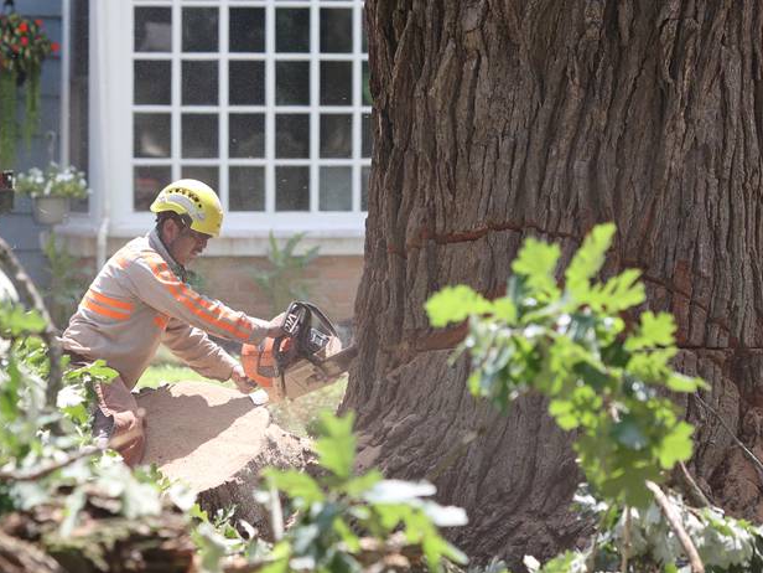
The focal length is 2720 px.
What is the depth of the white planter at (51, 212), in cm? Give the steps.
Endpoints: (33, 210), (69, 210)
Physical size ≈ 29.7 cm
Size in pixels = 69 − 33 = 36 px
Distance = focal length × physical size ÷ size in pixels = 2720 × 29.7 ÷ 36 = 2244.0 cm
